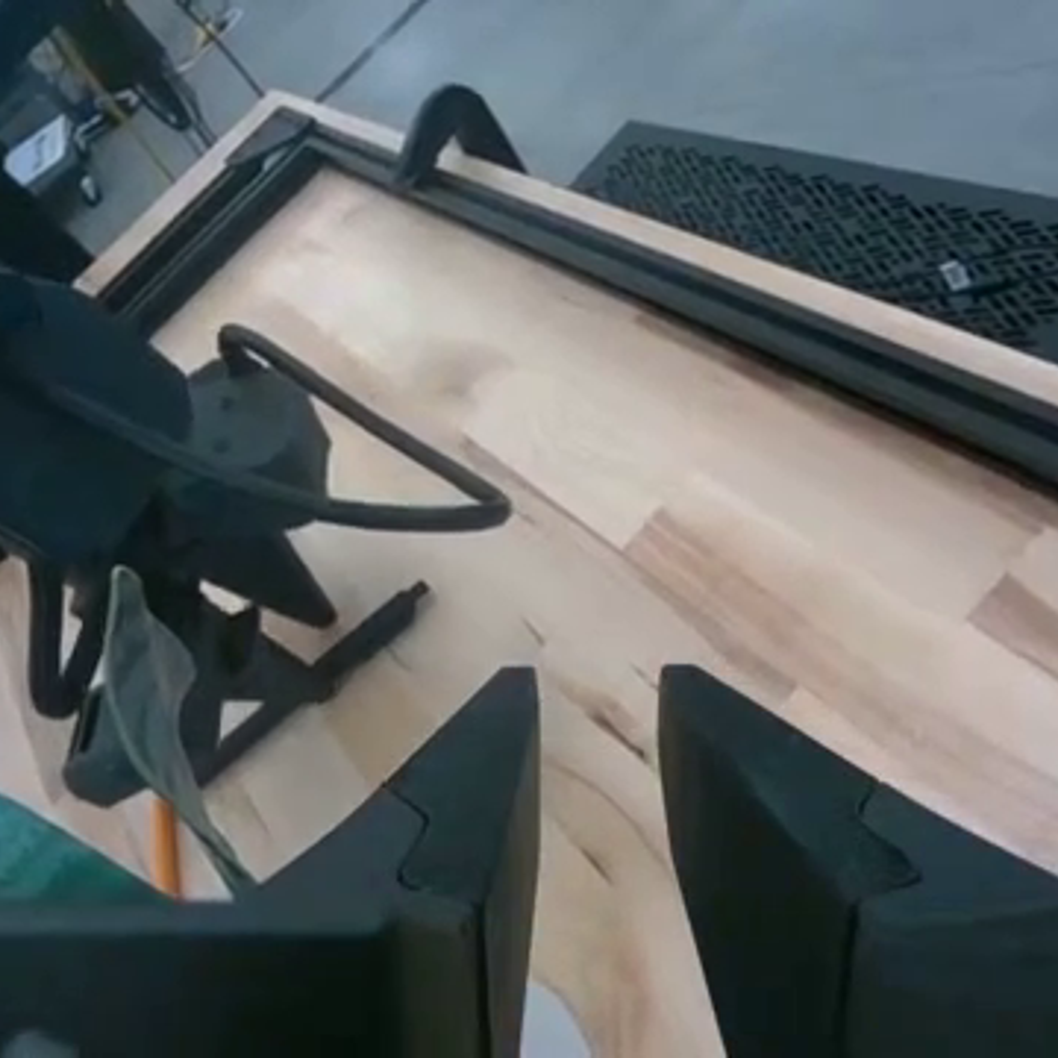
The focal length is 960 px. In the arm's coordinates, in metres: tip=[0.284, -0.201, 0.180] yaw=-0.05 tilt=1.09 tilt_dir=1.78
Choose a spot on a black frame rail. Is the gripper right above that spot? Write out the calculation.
Black frame rail: pixel (803, 362)
Going straight down, the gripper lands at: (880, 1025)
Offset right in the picture ≈ 0.027 m (measured in the arm's xy plane; from this camera angle, the point appears left of the landing spot)
Offset up in the picture ≈ 0.225 m
Picture right, in the arm's axes = (cos(yaw), sin(yaw)) = (cos(-0.05), sin(-0.05)) = (0.999, -0.050)
Picture up, in the arm's axes = (-sin(yaw), cos(yaw)) = (0.050, 0.999)
Move = offset right × picture right + offset up × picture up = 0.027 × (0.999, -0.050) + 0.225 × (0.050, 0.999) = (0.038, 0.223) m
New position = tip + move = (0.284, -0.201) + (0.038, 0.223) = (0.322, 0.022) m
Length of the move = √(0.038² + 0.223²) = 0.226 m
Lined up (within 0.02 m)? 0.226 ≥ 0.02, so no
